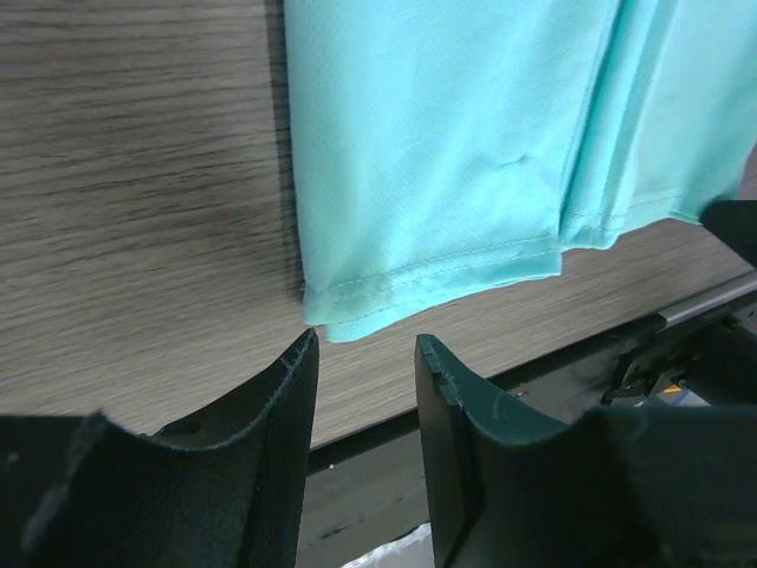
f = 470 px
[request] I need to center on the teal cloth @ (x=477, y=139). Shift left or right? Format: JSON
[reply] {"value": "right"}
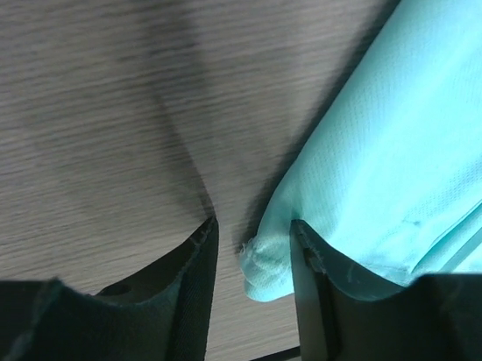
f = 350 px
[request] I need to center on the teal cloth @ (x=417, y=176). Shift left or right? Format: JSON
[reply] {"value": "right"}
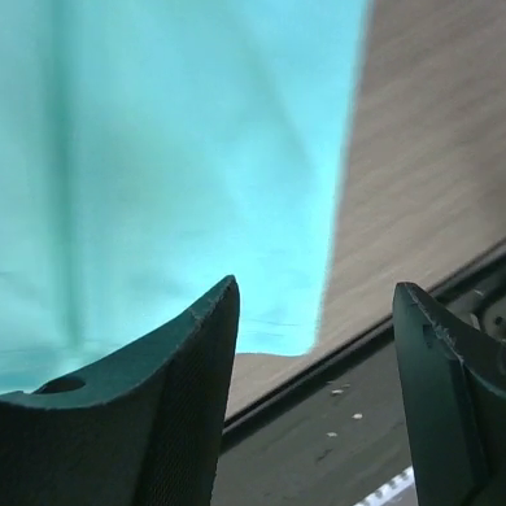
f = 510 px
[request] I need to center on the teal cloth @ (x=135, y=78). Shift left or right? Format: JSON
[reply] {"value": "left"}
